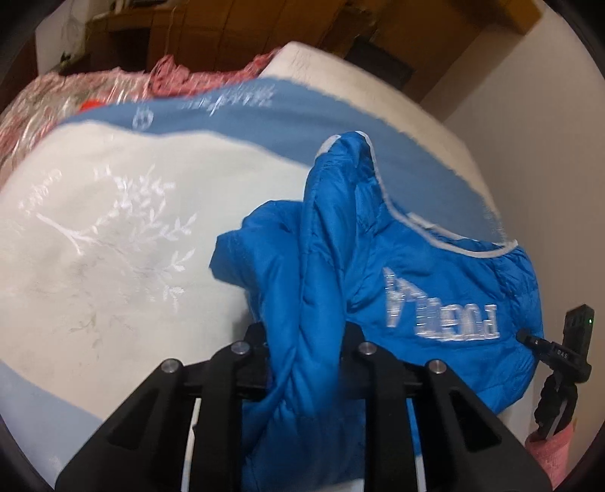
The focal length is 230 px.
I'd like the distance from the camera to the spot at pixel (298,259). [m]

0.111 m

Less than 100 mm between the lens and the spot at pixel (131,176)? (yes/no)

no

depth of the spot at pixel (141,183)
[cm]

20.1 cm

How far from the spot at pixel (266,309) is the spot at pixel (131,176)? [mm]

233 mm

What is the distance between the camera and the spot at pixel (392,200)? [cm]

33.8 cm

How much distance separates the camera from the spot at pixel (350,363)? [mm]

76 mm

